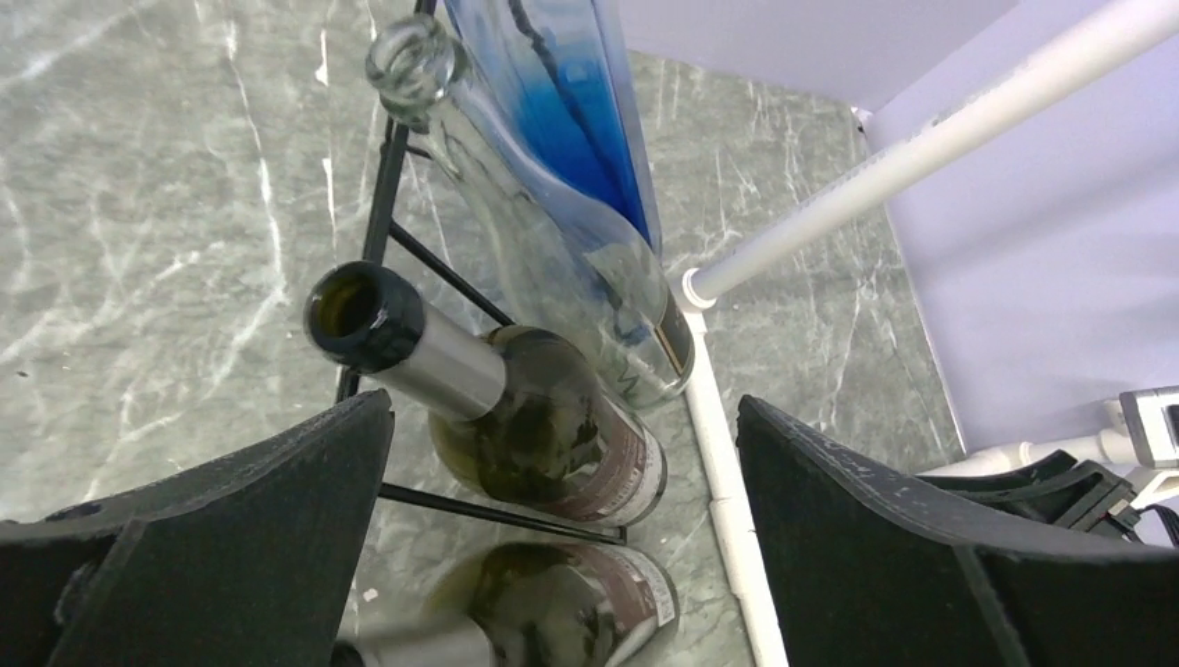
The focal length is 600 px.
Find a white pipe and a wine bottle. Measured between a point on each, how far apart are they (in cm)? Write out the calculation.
White pipe: pixel (1128, 27), depth ≈ 23.1 cm
Wine bottle: pixel (534, 437), depth ≈ 22.2 cm
Difference in the image plane ≈ 27.8 cm
Depth difference = 23.1 − 22.2 = 0.9 cm
Straight-line distance = √(difference in the image plane² + depth difference²) = √(27.8² + 0.9²) = 27.8 cm
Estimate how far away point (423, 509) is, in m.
0.370
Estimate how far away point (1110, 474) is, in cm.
28.9
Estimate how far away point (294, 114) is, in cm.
41.4
